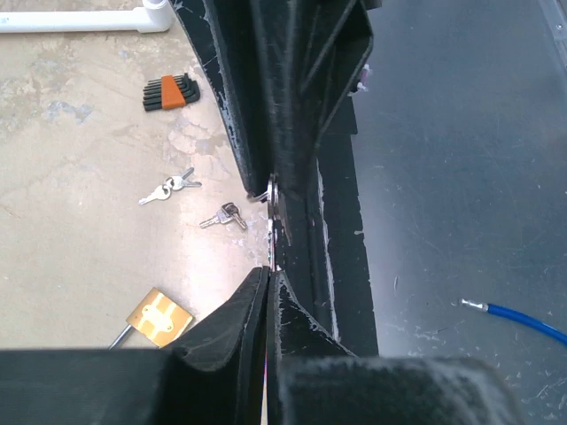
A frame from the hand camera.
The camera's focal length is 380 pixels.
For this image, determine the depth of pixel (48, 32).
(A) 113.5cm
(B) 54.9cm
B
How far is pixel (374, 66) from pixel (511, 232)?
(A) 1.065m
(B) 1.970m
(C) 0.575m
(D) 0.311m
D
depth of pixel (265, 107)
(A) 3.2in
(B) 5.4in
B
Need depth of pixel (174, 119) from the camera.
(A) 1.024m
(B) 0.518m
B
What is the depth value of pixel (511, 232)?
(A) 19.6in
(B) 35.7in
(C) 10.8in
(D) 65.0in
A
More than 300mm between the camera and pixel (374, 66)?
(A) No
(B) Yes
B
